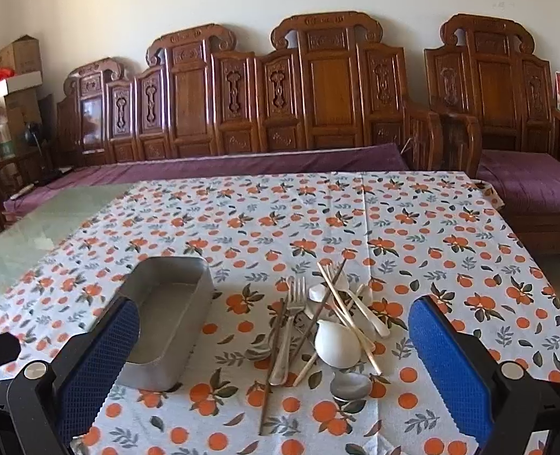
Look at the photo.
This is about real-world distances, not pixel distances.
Next, the distance between the spot at 64,361 and the spot at 332,12. Tell me briefly.
The distance is about 1.63 metres.
In this image, is the spot at 64,361 over 0.04 metres away from the camera? Answer yes or no.
yes
Camera distance of the spot at 67,104? Tell me briefly.
1.72 metres or so.
Report the point-to-point distance between the spot at 423,169 and the spot at 107,142. Tell me briefly.
Around 1.69 metres, point to point.
Please report the distance between the lens and the spot at 446,23. Tell me briefly.
About 1.17 metres.
camera distance: the spot at 423,169 less than the spot at 107,142? Answer yes or no.
yes
Does the spot at 160,149 appear deeper in the image than the spot at 332,12? Answer yes or no.
yes
Report the point-to-point distance between the spot at 67,104 and the spot at 446,23. Tell me briefly.
roughly 2.23 metres
